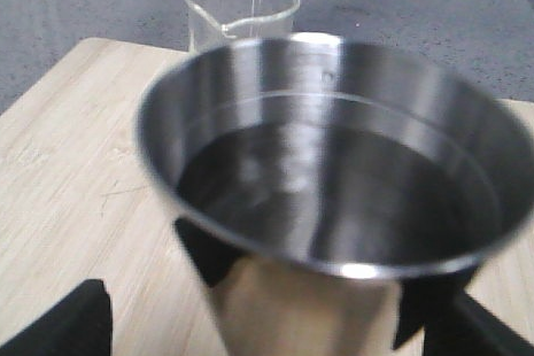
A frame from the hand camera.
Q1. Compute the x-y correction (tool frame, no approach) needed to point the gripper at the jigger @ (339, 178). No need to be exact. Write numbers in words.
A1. right: one centimetre / up: three centimetres

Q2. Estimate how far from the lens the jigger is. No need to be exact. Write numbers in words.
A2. ten centimetres

